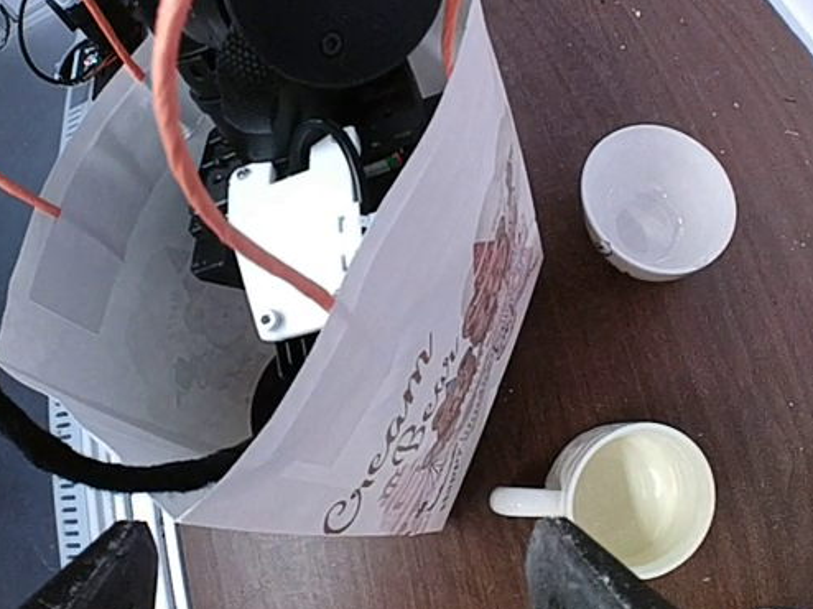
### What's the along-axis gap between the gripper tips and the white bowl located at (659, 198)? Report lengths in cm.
About 30.9 cm.

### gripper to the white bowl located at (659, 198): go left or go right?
Right.

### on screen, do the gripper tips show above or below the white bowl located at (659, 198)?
Below.

